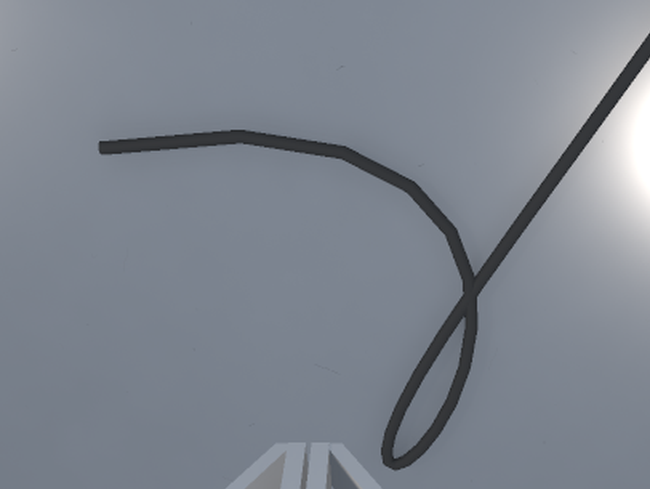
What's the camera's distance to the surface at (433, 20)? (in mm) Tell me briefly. Looking through the camera, the surface at (433, 20) is about 301 mm away.
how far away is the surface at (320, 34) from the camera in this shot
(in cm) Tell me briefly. The depth of the surface at (320, 34) is 30.8 cm.
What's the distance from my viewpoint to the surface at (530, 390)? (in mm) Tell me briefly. The range from the camera to the surface at (530, 390) is 348 mm.
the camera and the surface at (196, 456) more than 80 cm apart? No
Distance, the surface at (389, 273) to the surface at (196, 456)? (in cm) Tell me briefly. The distance separating the surface at (389, 273) and the surface at (196, 456) is roughly 14.9 cm.
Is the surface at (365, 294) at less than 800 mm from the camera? Yes
